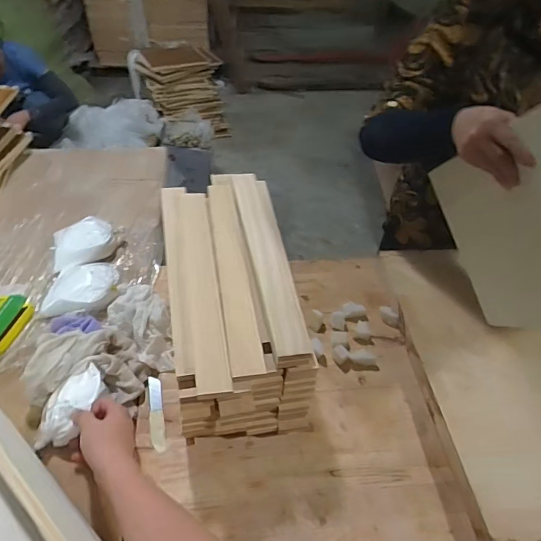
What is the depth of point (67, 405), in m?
0.57
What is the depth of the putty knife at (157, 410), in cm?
62.9
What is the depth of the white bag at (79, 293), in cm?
75.3
